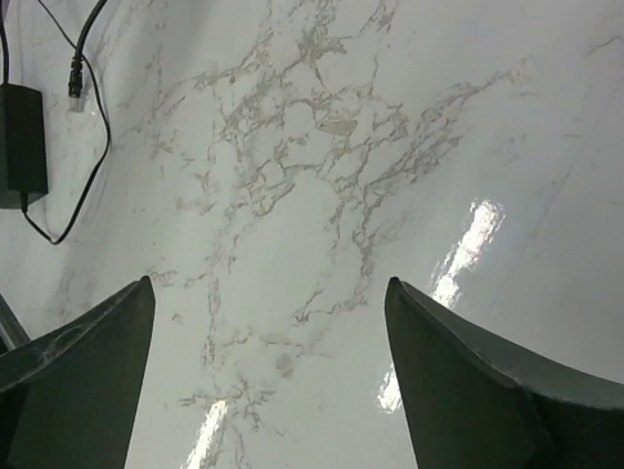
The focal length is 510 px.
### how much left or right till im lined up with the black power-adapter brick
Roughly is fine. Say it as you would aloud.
left by two hundred thirty-six millimetres

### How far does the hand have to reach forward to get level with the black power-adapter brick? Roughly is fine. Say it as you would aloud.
two hundred eighty-six millimetres

